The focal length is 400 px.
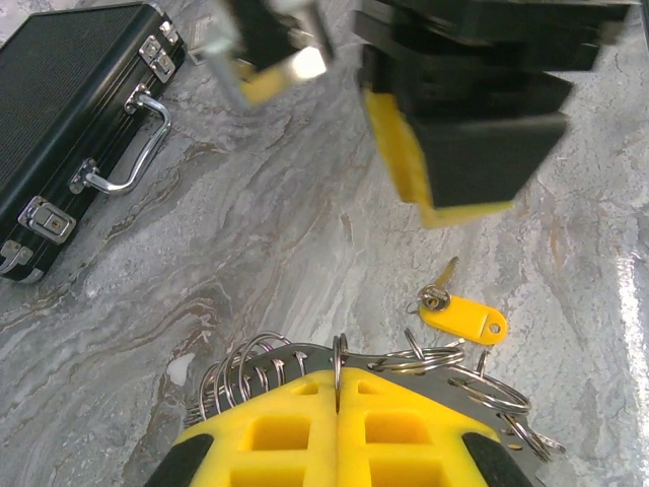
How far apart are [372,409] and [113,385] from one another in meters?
0.266

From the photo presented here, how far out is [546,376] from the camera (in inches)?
8.01

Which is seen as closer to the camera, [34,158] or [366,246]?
[366,246]

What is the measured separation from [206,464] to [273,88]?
0.345 ft

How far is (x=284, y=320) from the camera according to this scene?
0.261 m

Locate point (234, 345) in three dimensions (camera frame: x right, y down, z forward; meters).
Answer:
(-0.062, 0.067, 0.262)

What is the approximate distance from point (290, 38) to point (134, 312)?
0.829 feet

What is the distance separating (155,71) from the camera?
402 mm

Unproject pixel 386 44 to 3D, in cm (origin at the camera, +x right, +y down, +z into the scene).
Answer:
(2.1, -7.2, 14.3)

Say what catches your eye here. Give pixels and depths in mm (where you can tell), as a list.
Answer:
- table (304,223): 293 mm
- keyring (289,355)

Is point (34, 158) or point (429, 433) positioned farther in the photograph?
point (34, 158)

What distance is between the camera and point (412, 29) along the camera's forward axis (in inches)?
5.34

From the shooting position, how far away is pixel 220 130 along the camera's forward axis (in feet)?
1.217

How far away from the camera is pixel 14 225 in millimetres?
309

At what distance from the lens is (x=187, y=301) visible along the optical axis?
28.9 cm

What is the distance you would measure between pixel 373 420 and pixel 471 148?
0.102m

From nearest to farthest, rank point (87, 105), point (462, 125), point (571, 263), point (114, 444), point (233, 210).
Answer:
point (462, 125)
point (571, 263)
point (114, 444)
point (233, 210)
point (87, 105)

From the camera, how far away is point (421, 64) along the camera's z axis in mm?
123
